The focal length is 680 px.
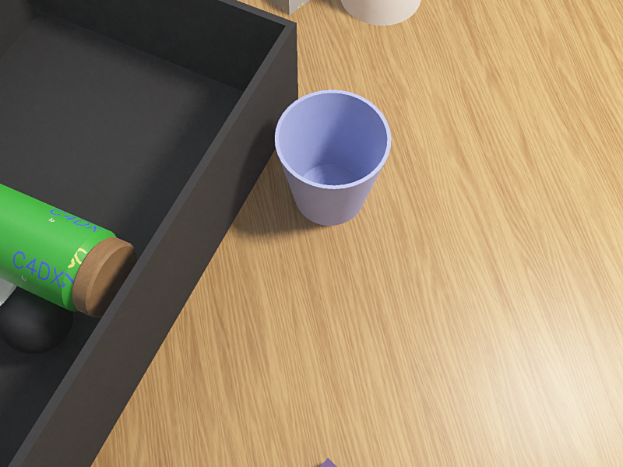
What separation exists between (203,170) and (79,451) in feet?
0.722

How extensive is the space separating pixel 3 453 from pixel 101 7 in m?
0.406

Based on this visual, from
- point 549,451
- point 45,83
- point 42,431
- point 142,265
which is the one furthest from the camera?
point 45,83

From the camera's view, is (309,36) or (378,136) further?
(309,36)

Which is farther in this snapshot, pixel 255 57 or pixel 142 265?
pixel 255 57

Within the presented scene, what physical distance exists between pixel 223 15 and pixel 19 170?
237 millimetres

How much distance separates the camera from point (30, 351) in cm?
52.1

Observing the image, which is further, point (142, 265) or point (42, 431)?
point (142, 265)

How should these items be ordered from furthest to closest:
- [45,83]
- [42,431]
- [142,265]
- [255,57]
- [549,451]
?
[45,83] → [255,57] → [549,451] → [142,265] → [42,431]

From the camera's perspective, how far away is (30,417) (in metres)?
0.531

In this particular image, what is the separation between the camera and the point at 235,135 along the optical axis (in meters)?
0.520

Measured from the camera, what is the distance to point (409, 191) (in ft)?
2.029

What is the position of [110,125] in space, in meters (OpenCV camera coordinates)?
(-0.191, -0.102, 0.643)

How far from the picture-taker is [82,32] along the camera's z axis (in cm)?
69.0

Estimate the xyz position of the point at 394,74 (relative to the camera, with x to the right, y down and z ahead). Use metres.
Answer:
(0.082, -0.158, 0.673)

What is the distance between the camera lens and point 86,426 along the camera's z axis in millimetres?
477

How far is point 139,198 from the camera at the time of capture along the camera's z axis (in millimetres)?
611

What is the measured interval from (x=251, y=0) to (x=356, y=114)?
0.232 meters

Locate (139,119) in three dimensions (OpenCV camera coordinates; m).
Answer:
(-0.165, -0.109, 0.646)

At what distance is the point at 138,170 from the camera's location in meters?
0.623

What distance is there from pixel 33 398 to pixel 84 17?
0.373m

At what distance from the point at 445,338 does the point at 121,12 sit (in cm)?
42.0

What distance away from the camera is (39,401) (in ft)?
1.758
